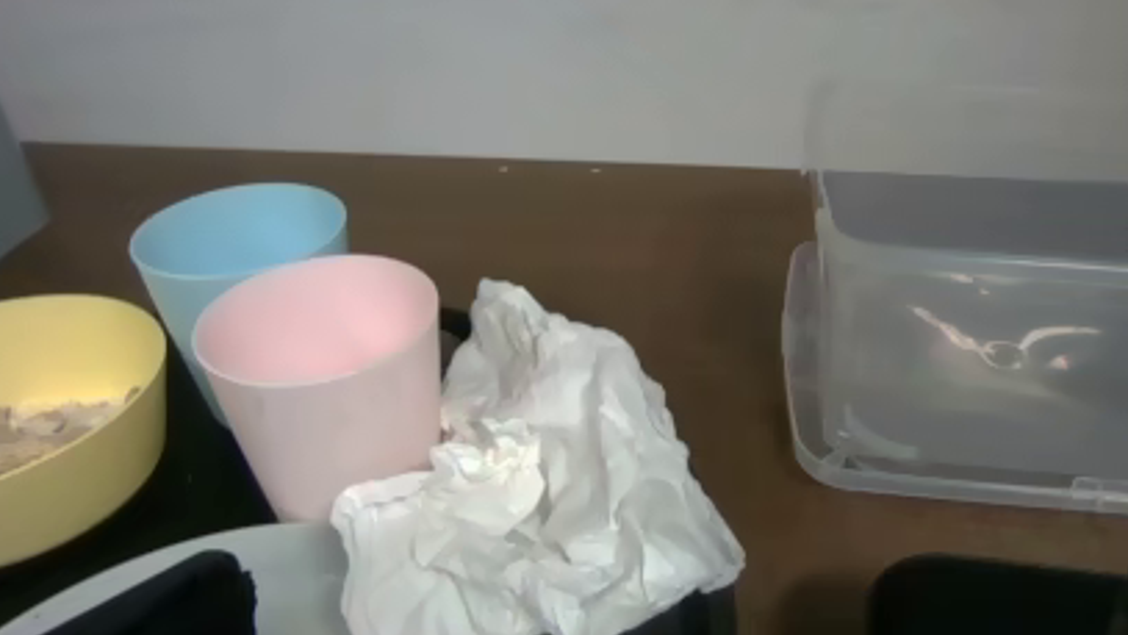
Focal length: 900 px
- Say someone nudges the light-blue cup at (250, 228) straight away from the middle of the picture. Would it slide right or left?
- left
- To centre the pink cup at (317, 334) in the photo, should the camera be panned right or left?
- left
